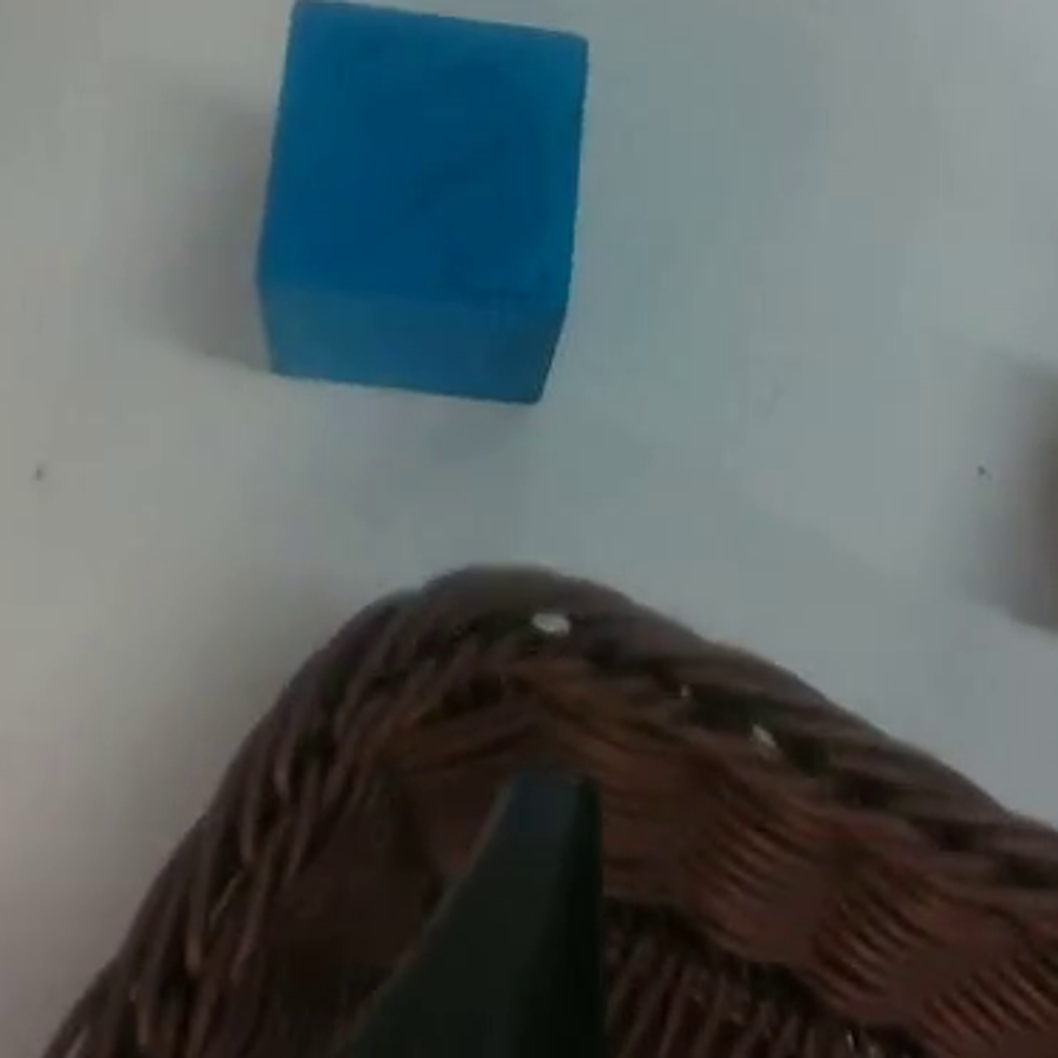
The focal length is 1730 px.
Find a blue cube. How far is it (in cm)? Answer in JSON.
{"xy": [428, 131], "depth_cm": 27.5}
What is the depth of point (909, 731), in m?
0.31
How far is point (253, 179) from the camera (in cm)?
32.4
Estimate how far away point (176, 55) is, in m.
0.33
